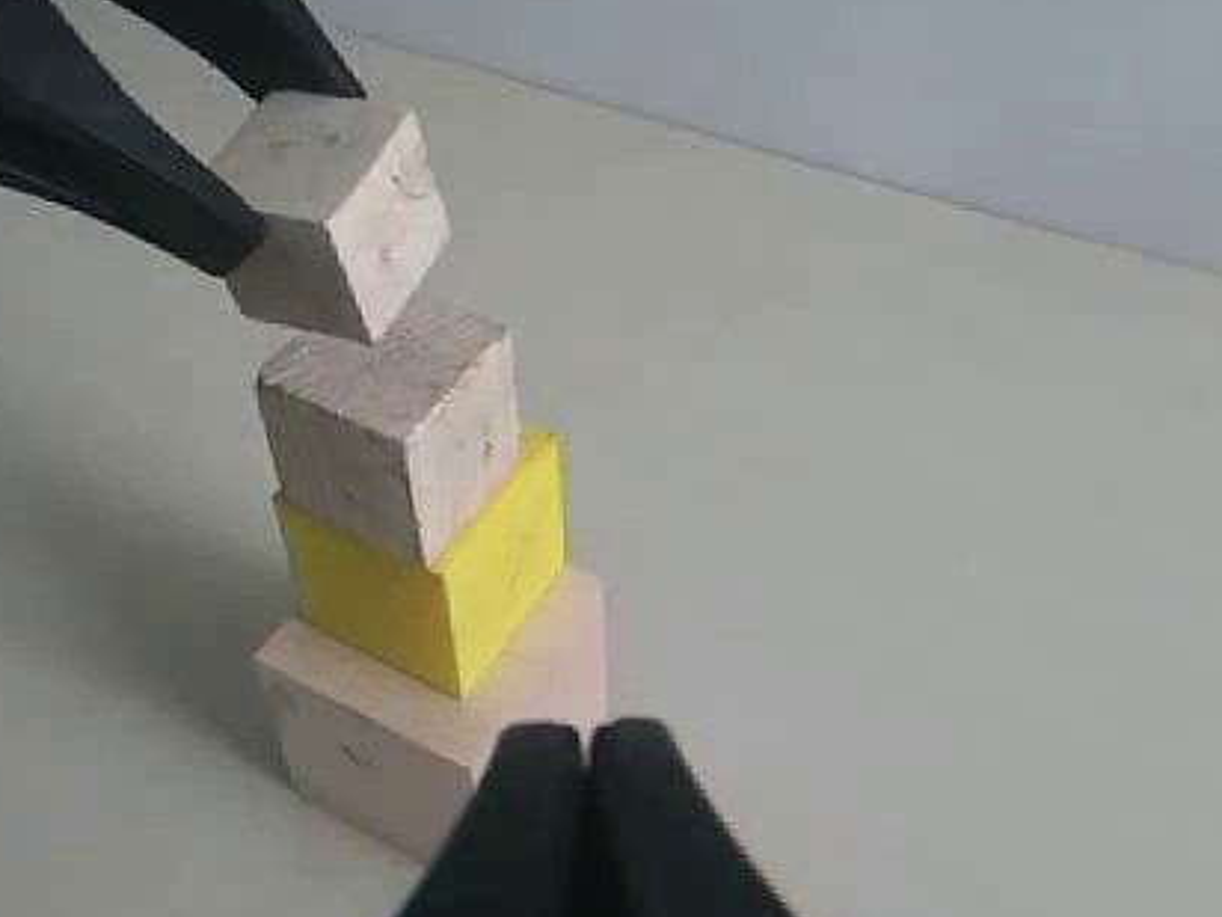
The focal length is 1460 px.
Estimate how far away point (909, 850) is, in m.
0.485
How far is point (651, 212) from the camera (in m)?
0.744
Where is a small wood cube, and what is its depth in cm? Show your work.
Location: (339, 176)
Edge pixels: (319, 330), (342, 99)
Apparent size = √((342 − 319)² + (330 − 99)²) = 232 px
Actual size ≈ 5.3 cm
Depth = focal length × actual size / apparent size = 1460 × 5.3 / 232 = 33.4 cm
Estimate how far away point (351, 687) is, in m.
0.444
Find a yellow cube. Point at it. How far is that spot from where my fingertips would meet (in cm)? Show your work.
Where the fingertips would meet: at (586, 837), depth ≈ 12.0 cm
Yellow cube: at (437, 621), depth ≈ 41.2 cm
Forward = object depth − fingertip depth = 41.2 − 12.0 = 29.2 cm
Right of the fingertips ≈ -3.8 cm
Down from the fingertips ≈ 2.1 cm
Total distance = √(forward² + right² + down²) = √(29.2² + (-3.8)² + 2.1²) = 29.5 cm
